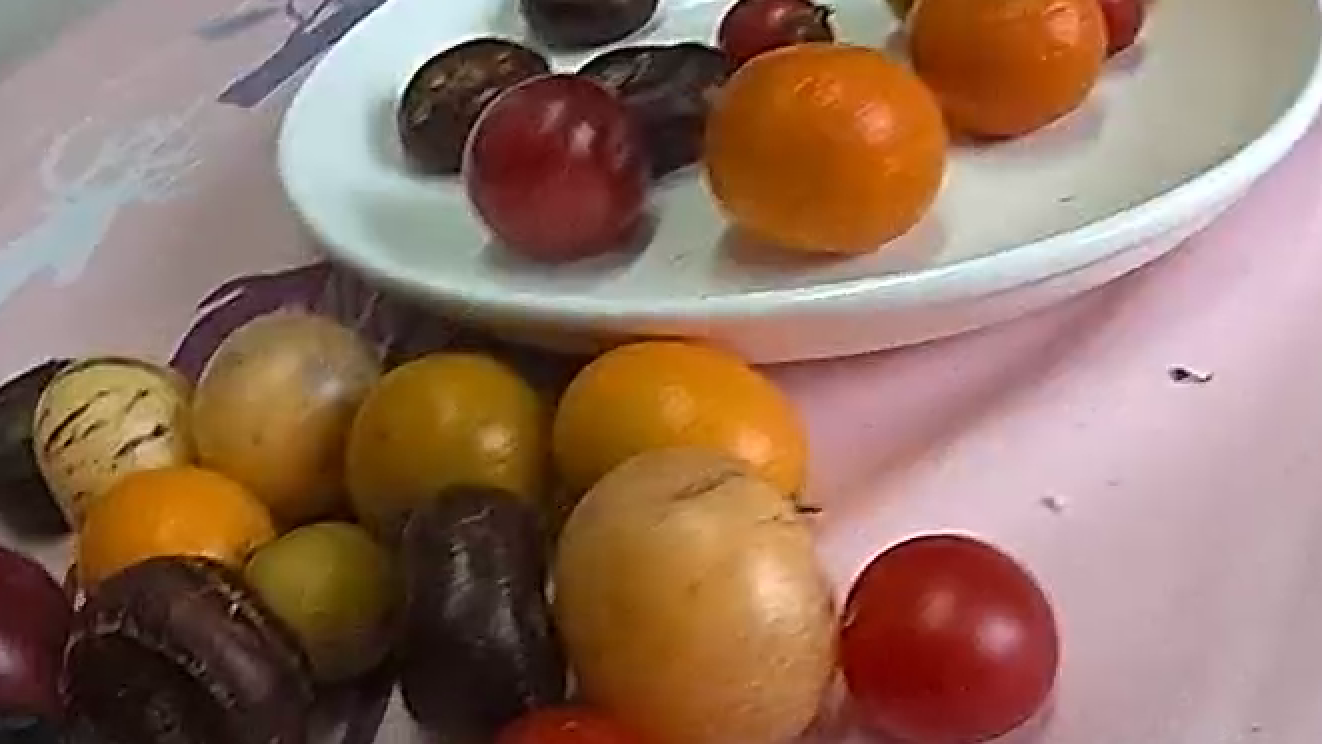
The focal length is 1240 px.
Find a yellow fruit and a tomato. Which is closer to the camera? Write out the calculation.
Yellow fruit: pixel (645, 393), depth ≈ 19.0 cm
Tomato: pixel (945, 629), depth ≈ 15.7 cm
Comparison: 15.7 < 19.0
Answer: tomato
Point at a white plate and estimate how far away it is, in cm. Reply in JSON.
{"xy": [1223, 77], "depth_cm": 26.2}
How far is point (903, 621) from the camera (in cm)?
15.9
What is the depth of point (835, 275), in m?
0.24
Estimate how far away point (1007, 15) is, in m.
0.25
